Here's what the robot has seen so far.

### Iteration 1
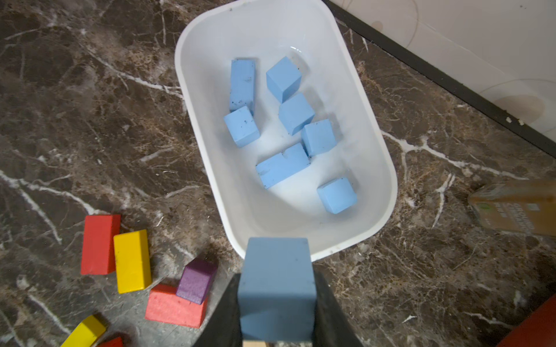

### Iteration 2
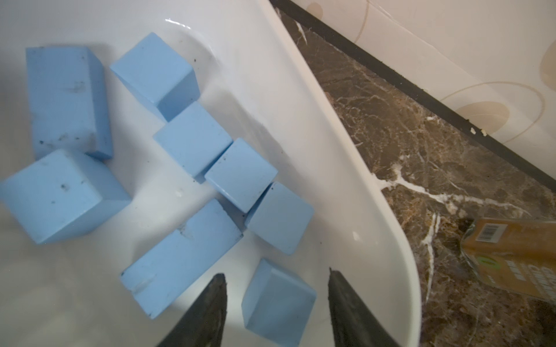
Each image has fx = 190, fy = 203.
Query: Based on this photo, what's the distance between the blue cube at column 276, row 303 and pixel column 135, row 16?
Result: 18.1 centimeters
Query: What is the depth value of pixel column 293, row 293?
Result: 10.4 centimeters
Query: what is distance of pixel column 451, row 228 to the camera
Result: 18.0 centimeters
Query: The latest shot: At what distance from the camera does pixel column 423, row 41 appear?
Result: 19.1 centimeters
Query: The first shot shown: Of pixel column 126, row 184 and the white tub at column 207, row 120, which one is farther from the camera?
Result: Pixel column 126, row 184
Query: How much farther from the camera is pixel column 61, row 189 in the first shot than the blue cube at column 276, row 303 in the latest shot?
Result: 13.4 centimeters
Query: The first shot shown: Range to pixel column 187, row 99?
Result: 18.2 centimeters
